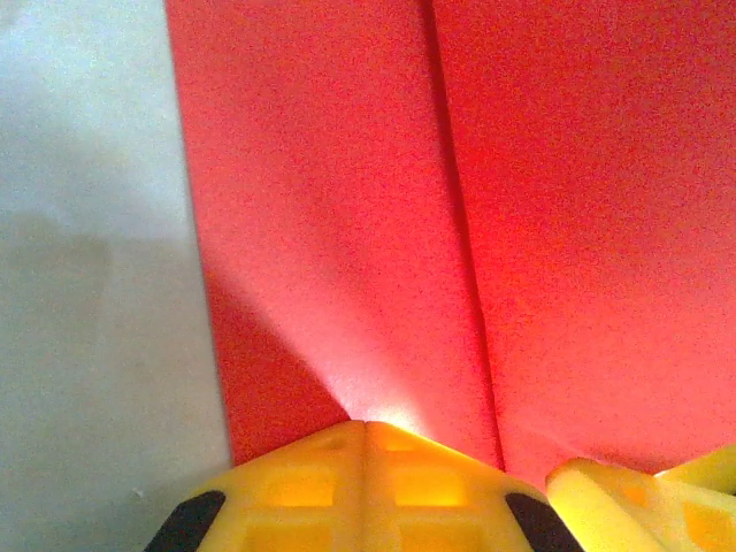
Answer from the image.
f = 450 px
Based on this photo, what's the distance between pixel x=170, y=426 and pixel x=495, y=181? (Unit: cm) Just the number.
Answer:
6.6
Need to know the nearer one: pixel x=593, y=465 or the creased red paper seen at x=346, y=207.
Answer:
creased red paper seen at x=346, y=207
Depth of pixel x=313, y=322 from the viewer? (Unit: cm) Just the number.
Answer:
7.2
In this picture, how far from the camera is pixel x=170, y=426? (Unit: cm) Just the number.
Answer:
6.5
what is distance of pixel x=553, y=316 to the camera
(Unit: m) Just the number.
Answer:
0.087
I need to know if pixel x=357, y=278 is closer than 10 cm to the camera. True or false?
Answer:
True.
